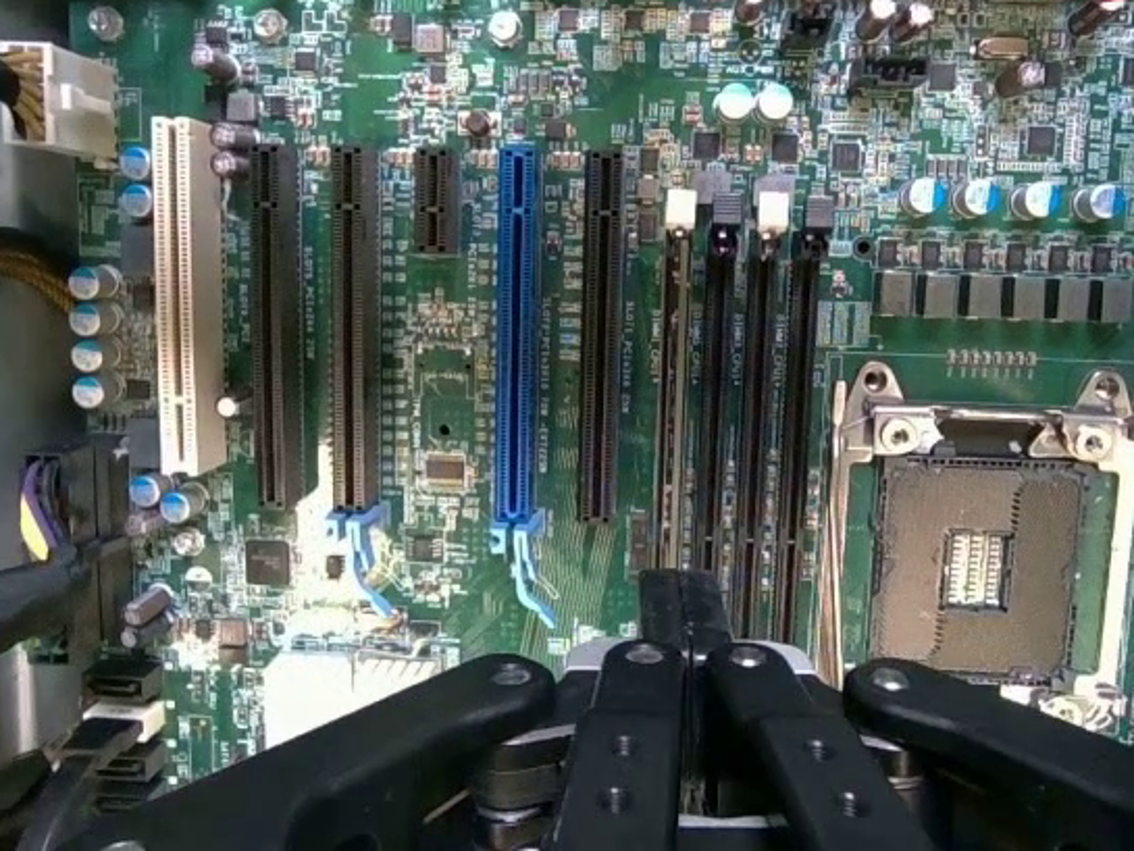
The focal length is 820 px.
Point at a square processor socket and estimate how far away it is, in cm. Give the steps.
Location: (978, 533)
Endpoints: (880, 561), (1075, 574)
Size in pixels = √((1075 − 880)² + (574 − 561)²) = 195 px
Real size ≈ 4.8 cm
Distance from the camera = focal length × real size ÷ size in pixels = 820 × 4.8 ÷ 195 = 20.2 cm
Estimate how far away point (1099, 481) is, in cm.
20.0
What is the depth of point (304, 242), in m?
0.20
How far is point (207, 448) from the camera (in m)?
0.20
